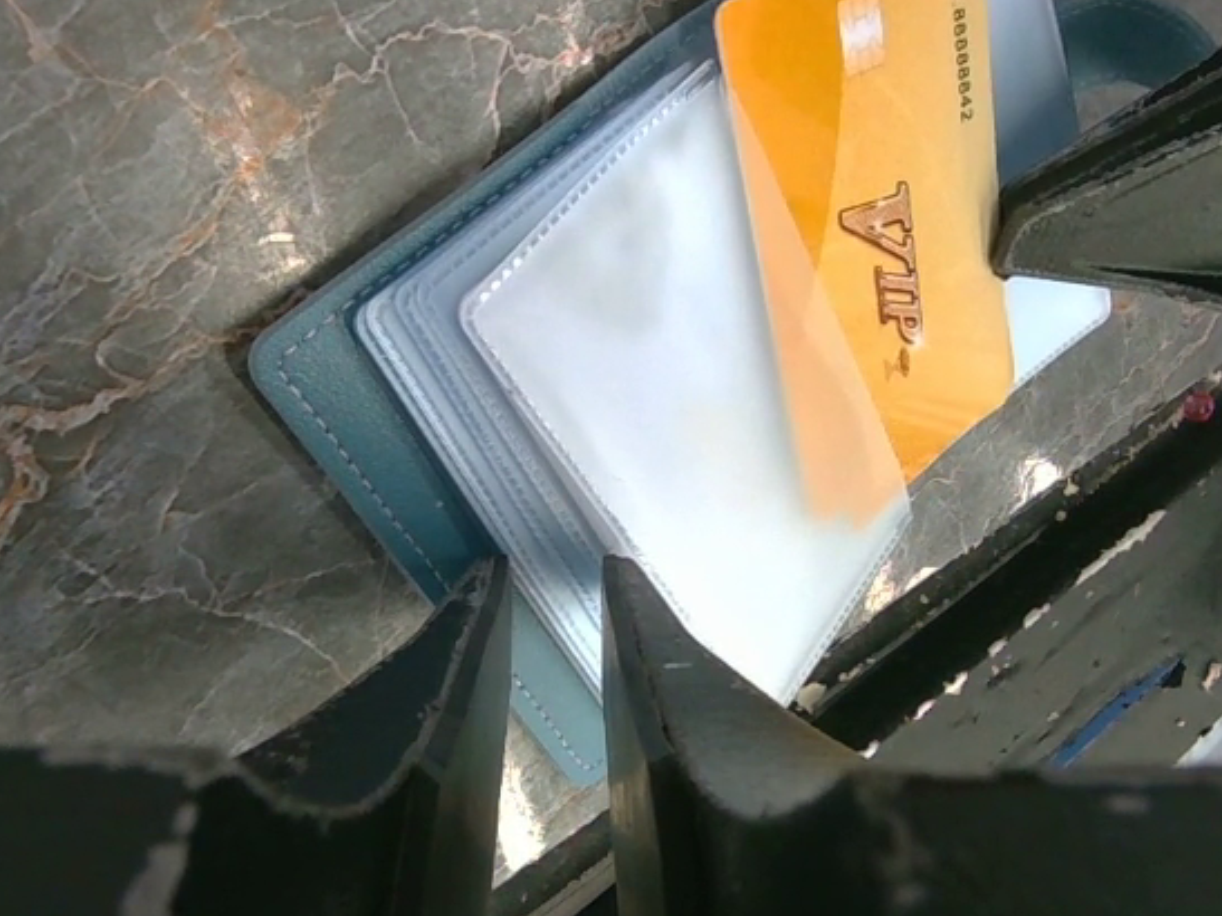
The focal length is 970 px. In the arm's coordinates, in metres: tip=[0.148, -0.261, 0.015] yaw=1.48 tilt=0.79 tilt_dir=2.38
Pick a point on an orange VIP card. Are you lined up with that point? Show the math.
Orange VIP card: pixel (854, 43)
Spot straight below the gripper: (552, 581)
Offset right in the picture ≈ 0.046 m
Offset up in the picture ≈ 0.079 m
Picture right, in the arm's axes = (cos(yaw), sin(yaw)) = (cos(1.48), sin(1.48)) = (0.091, 0.996)
Picture up, in the arm's axes = (-sin(yaw), cos(yaw)) = (-0.996, 0.091)
Move = offset right * picture right + offset up * picture up = 0.046 * (0.091, 0.996) + 0.079 * (-0.996, 0.091) = (-0.074, 0.053) m
Target = tip + move = (0.148, -0.261) + (-0.074, 0.053) = (0.074, -0.208) m
Length of the move = sqrt((-0.074)^2 + 0.053^2) = 0.091 m
Lined up (within 0.02 m)? 0.091 >= 0.02, so no
